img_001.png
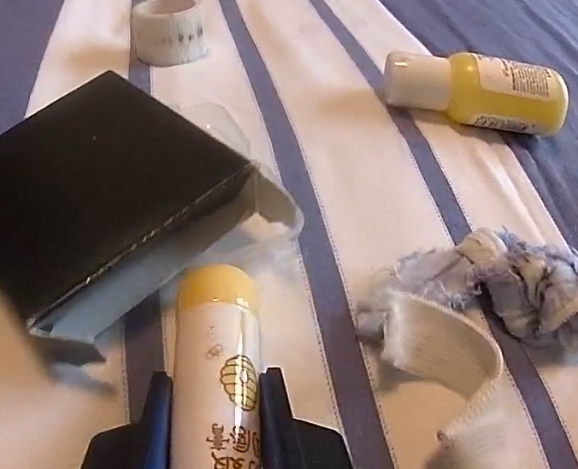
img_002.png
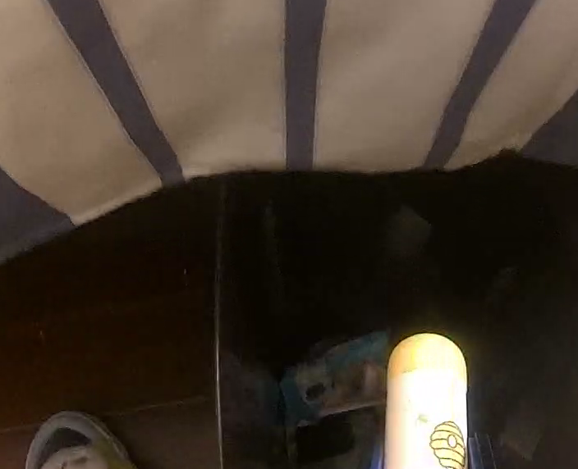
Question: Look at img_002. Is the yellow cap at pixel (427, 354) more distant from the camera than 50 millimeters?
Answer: Yes.

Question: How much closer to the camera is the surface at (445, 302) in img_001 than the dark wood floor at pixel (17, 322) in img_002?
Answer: 263 millimeters.

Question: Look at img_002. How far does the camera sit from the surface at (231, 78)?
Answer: About 140 millimeters.

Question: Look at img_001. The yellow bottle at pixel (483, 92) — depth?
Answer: About 201 millimeters.

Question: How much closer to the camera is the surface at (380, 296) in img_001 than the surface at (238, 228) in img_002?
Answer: 61 millimeters.

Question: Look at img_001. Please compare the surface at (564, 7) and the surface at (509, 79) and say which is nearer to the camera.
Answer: The surface at (509, 79).

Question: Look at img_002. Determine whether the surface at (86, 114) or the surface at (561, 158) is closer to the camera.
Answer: The surface at (86, 114).

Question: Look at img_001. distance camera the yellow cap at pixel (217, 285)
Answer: About 126 millimeters.

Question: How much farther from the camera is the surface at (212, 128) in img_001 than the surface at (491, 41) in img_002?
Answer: 68 millimeters.

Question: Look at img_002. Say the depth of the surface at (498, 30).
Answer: About 123 millimeters.

